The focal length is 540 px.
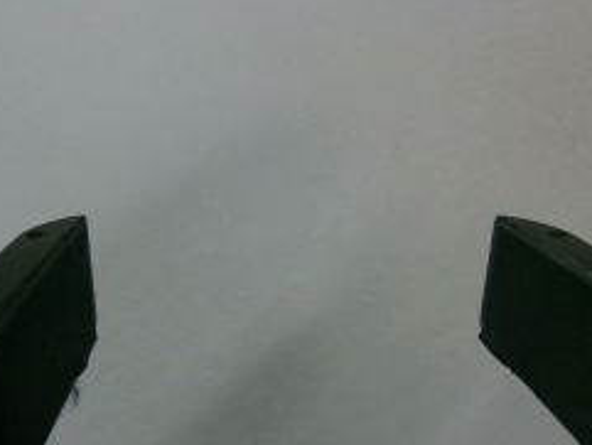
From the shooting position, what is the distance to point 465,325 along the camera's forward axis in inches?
6.22

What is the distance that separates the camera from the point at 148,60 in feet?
0.711

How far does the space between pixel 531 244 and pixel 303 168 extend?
0.345ft

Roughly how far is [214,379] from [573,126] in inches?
5.86

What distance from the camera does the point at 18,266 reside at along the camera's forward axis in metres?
0.074

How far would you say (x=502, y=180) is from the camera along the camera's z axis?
183 mm

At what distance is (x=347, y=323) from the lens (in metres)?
0.159

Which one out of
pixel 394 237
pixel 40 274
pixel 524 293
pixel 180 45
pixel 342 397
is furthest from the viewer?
pixel 180 45

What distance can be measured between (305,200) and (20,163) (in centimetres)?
10.8

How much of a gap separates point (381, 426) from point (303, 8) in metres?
0.171

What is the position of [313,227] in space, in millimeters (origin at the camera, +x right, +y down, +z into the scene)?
(5, 2, 176)

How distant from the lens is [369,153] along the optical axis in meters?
0.190

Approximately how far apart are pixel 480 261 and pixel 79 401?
0.411 feet

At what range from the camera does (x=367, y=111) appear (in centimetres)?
20.0

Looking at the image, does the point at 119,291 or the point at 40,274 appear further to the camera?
the point at 119,291

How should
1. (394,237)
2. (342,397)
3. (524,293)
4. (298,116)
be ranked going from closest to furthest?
(524,293), (342,397), (394,237), (298,116)

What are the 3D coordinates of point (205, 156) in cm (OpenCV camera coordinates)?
(-3.3, -2.4, 19.1)

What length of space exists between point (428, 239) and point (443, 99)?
0.060m

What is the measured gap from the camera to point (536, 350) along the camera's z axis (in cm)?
9.3

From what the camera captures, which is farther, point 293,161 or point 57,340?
point 293,161

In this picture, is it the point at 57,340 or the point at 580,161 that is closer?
the point at 57,340

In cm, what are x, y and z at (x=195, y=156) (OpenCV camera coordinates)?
(-3.7, -2.4, 19.1)

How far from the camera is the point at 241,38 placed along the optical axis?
0.222 meters
